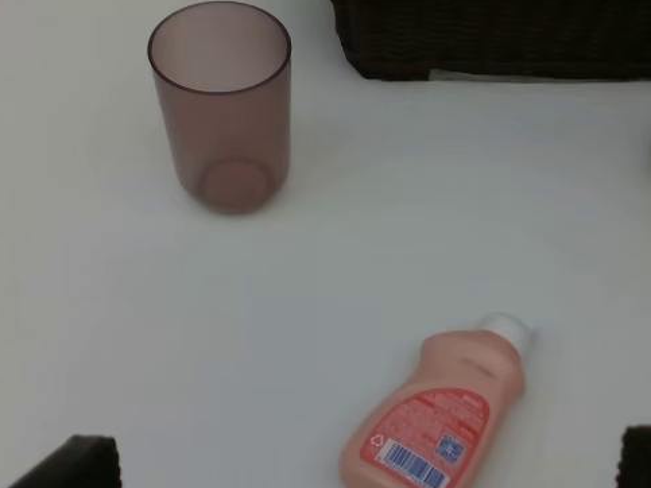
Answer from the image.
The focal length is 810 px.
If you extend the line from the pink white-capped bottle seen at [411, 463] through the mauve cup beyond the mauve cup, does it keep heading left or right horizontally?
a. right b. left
b

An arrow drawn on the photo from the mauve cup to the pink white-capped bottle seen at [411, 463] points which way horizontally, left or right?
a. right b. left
a

